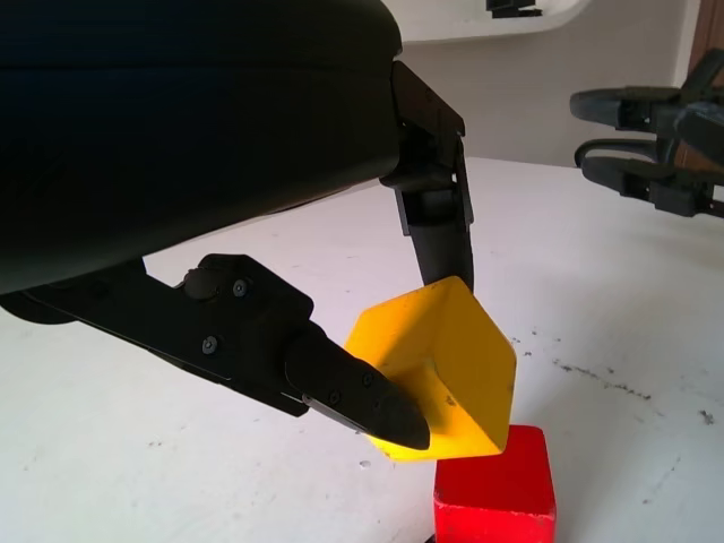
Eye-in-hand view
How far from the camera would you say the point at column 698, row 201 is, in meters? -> About 0.292 m.
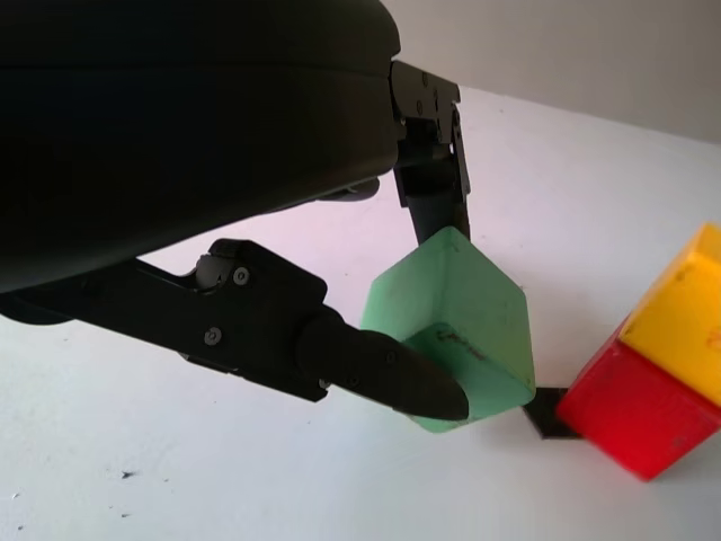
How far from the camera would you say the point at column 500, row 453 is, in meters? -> About 0.181 m.
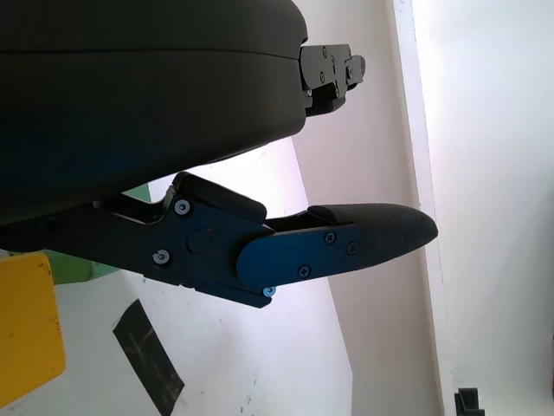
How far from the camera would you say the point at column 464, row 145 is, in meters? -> About 0.540 m.
